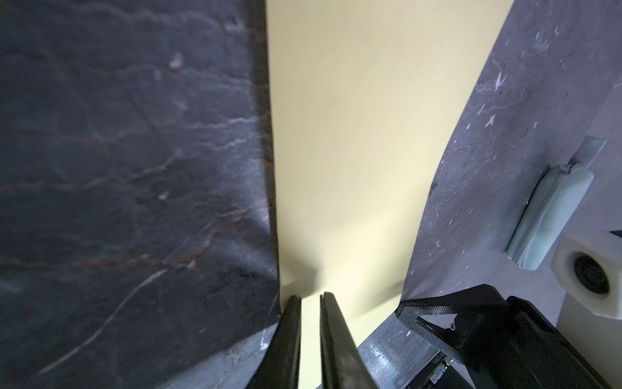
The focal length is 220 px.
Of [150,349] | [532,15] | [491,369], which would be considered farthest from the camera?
[491,369]

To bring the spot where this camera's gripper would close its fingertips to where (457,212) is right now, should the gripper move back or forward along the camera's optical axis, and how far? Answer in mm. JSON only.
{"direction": "forward", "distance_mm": 77}

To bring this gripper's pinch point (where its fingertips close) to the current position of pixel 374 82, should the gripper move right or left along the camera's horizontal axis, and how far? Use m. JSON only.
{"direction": "right", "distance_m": 0.022}

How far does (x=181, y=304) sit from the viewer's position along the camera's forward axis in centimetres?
6.5

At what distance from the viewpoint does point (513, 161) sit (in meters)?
0.207

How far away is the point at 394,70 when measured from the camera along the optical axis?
0.074 m

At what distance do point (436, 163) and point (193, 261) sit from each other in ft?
0.396

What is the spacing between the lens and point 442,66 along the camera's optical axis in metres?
0.086

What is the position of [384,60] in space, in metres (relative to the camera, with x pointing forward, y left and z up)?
(0.070, -0.024, 0.037)

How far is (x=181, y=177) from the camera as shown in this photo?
52mm

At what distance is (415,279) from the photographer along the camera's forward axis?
0.174 metres

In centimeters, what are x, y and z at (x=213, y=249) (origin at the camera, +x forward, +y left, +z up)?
(6.4, 2.8, -1.8)

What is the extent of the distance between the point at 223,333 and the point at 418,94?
0.111 meters

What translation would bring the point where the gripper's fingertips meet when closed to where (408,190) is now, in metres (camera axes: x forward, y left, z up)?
(0.018, -0.052, 0.048)

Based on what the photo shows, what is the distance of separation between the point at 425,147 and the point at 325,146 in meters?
0.061

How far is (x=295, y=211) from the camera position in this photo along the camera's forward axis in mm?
76

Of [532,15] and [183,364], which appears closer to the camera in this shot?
[183,364]

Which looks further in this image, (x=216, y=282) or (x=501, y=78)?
(x=501, y=78)

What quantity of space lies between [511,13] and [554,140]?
0.276 meters

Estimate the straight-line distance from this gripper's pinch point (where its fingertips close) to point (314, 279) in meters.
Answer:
0.012

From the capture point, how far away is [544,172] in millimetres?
322

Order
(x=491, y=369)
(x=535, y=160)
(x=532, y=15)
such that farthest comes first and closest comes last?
(x=535, y=160)
(x=491, y=369)
(x=532, y=15)

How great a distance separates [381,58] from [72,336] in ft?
0.353

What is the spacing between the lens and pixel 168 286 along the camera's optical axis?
2.38 inches

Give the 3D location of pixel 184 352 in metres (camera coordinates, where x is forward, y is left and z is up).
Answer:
(0.072, 0.042, -0.052)

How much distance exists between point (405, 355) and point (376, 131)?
28.3 centimetres

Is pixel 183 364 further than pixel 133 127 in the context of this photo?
Yes
